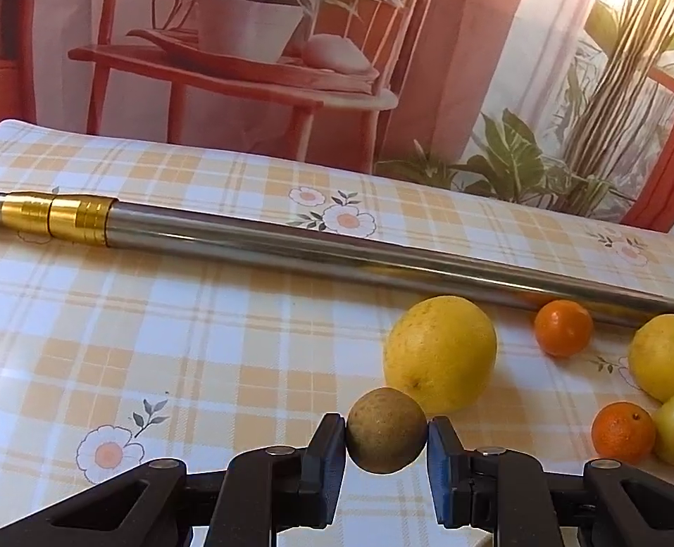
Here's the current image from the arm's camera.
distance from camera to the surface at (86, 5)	59 cm
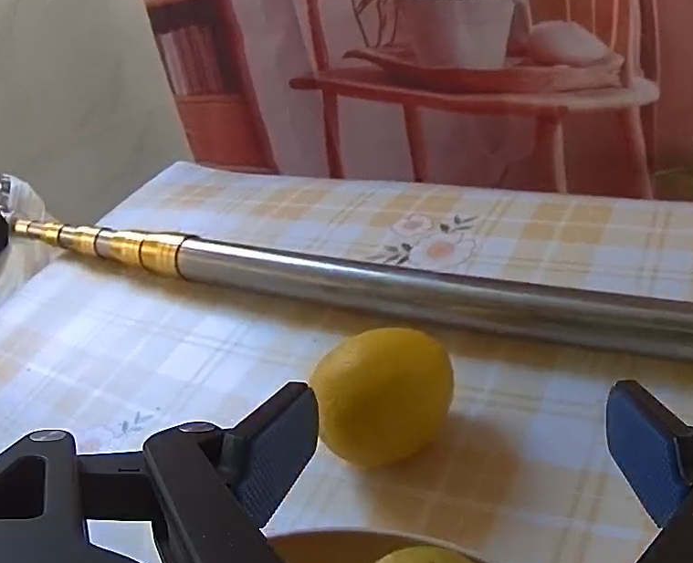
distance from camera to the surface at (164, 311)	43 cm
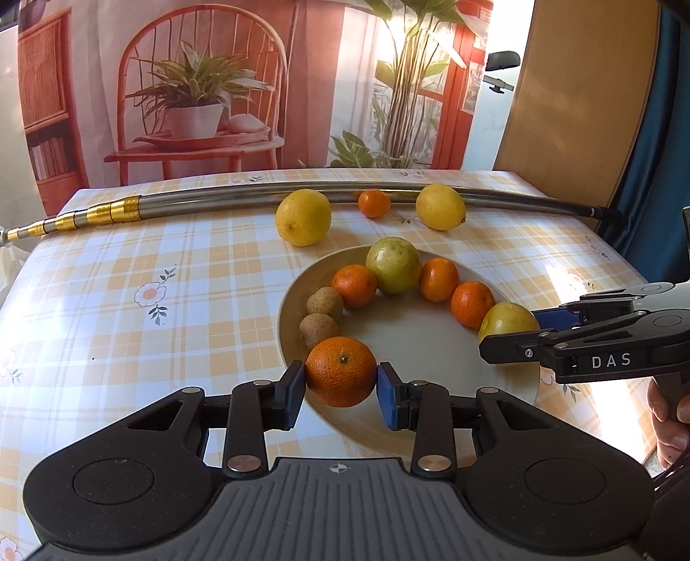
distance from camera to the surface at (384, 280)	26 cm
